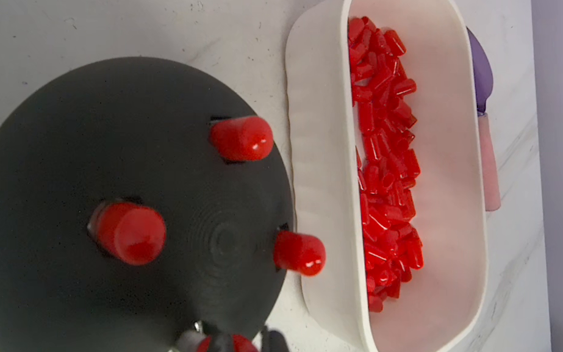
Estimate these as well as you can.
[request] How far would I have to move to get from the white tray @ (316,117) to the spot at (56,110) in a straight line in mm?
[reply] Roughly 172 mm in a straight line.
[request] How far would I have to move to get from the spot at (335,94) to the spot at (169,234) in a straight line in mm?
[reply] Roughly 158 mm in a straight line.
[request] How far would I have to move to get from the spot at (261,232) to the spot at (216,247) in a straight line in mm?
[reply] Roughly 17 mm in a straight line.
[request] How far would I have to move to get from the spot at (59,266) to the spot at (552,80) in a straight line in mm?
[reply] Roughly 752 mm in a straight line.
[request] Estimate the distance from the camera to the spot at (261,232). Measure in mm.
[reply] The camera is 131 mm from the spot at (261,232).
